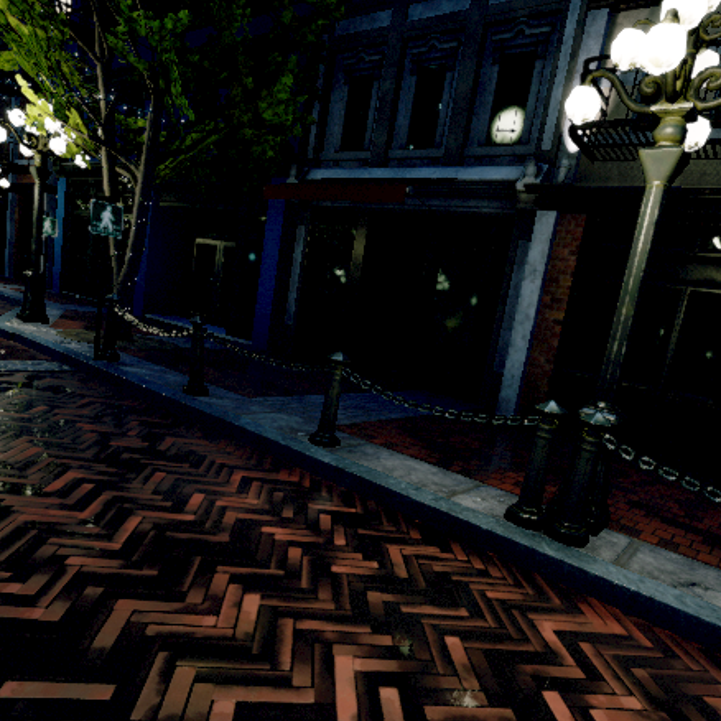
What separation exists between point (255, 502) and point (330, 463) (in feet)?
2.66

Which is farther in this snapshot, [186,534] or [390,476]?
[390,476]

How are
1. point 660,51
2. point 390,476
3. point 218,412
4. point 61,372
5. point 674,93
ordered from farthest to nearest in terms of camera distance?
point 61,372 > point 218,412 > point 390,476 > point 674,93 > point 660,51

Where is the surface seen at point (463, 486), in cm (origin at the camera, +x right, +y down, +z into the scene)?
(85, 104, 418)

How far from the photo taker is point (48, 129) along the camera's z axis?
930 centimetres

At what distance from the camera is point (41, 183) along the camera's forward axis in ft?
31.7

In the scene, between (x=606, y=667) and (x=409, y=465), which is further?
(x=409, y=465)

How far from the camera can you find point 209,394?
20.3 ft

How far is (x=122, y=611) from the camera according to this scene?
2.26m

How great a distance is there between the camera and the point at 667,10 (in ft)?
9.64

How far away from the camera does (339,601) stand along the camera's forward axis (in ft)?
8.34

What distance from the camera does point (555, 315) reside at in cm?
767

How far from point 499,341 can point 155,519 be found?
6403 millimetres

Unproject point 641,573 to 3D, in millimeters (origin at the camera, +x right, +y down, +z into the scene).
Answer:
(1711, 1304, 2996)

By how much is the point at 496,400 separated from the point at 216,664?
692 centimetres

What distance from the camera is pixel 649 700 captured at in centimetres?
208

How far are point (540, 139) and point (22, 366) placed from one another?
25.4 ft

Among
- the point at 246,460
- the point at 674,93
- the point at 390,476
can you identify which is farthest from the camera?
the point at 246,460

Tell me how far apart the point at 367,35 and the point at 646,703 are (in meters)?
11.0

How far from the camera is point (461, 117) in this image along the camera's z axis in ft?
29.2

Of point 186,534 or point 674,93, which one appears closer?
point 186,534

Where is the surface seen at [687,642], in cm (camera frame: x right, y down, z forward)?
(173, 150, 256)

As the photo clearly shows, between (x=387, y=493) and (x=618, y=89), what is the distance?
327 centimetres
